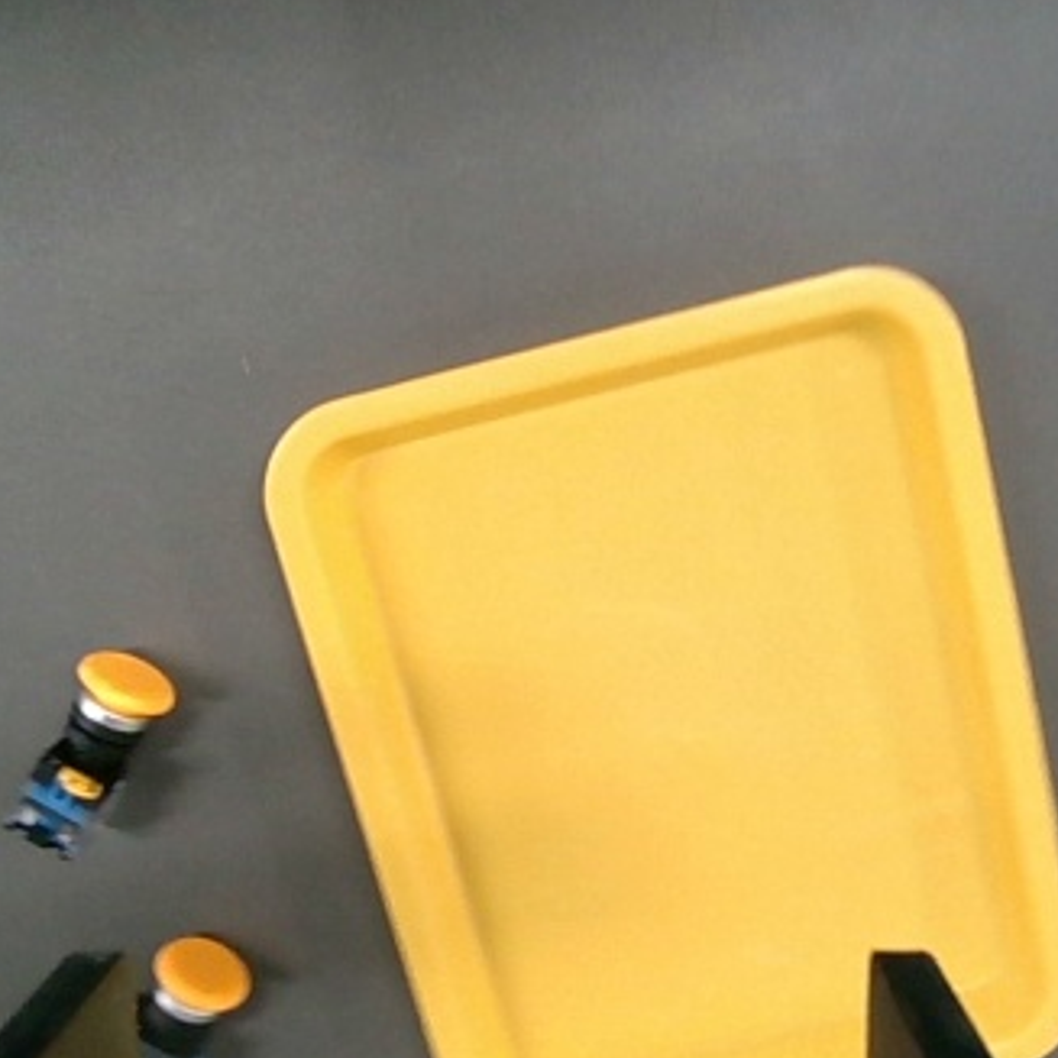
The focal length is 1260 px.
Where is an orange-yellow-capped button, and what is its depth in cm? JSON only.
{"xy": [121, 681], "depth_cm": 49.6}
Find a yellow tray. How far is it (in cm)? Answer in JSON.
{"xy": [655, 596], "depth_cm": 50.5}
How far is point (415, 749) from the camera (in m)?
0.517
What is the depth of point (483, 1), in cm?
46.3
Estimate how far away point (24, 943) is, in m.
0.546
